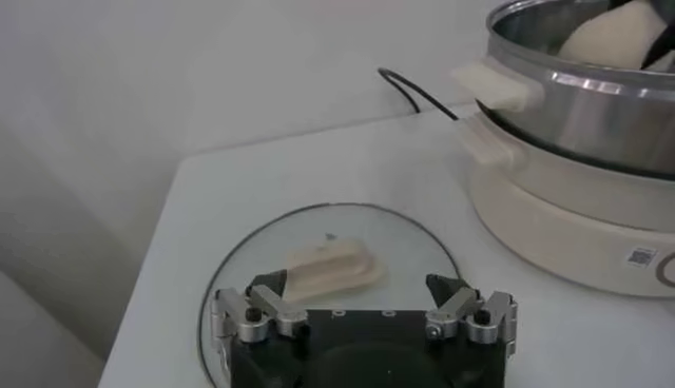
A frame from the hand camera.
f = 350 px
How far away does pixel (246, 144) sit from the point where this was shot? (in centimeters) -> 64.2
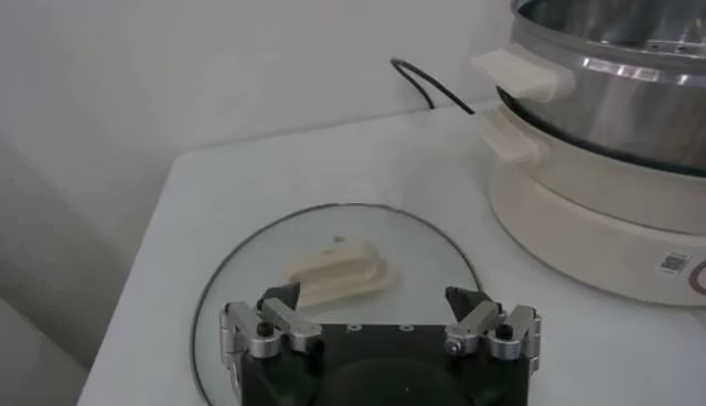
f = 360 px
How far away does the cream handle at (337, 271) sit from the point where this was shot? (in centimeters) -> 32.4
